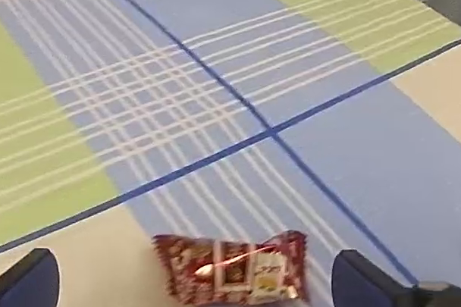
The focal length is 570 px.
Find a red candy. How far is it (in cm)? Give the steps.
Pixel: (205, 272)
Edges: (166, 271), (304, 267)
Apparent span = √((304 − 166)² + (271 − 267)²) = 138 px
Real span ≈ 4.7 cm
Distance from the camera = focal length × real span / apparent span = 570 × 4.7 / 138 = 19.4 cm
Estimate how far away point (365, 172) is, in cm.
23.4
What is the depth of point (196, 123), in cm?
25.3
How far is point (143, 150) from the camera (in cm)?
23.9
